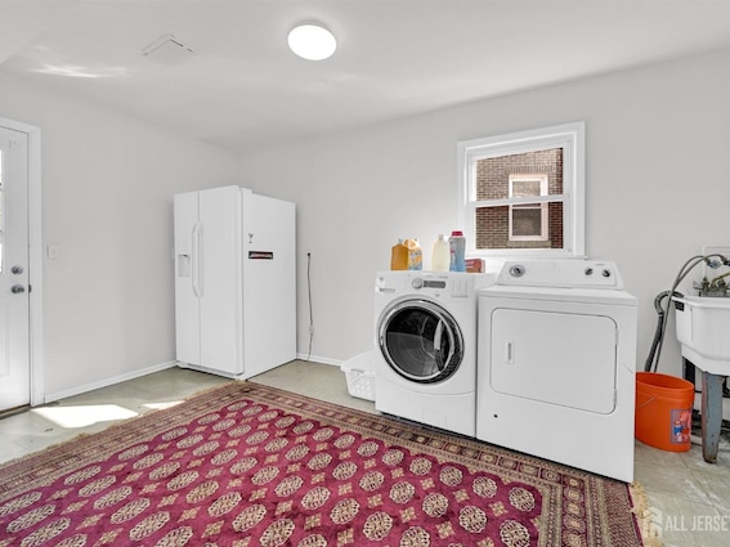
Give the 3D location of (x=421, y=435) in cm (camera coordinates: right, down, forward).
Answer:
(34, 97, 215)

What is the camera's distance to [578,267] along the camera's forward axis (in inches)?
88.9

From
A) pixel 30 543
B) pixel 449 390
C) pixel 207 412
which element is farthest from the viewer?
pixel 207 412

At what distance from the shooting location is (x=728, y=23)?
6.39ft

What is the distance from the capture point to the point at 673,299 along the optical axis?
2.21m

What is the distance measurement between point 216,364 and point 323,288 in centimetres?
119

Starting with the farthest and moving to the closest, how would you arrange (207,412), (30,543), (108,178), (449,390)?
(108,178)
(207,412)
(449,390)
(30,543)

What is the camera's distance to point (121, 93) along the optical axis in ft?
8.99

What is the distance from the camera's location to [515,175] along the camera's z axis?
2.94 metres

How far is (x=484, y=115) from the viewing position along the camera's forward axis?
2.88 meters

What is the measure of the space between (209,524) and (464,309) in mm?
1545

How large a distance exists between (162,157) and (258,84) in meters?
1.44

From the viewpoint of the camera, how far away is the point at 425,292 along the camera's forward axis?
2.17 meters

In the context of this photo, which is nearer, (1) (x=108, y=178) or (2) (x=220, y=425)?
(2) (x=220, y=425)

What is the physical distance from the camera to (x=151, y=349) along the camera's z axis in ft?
11.1

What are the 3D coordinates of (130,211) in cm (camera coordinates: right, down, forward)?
(-206, -54, 320)

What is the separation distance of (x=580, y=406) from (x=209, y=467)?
6.08 ft

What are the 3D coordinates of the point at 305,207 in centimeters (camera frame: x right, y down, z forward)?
(-61, -68, 375)

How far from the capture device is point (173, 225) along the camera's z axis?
3.57 m

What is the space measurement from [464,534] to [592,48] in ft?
8.70

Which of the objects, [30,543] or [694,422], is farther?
[694,422]

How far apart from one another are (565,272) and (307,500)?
196cm

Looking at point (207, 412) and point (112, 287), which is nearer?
point (207, 412)
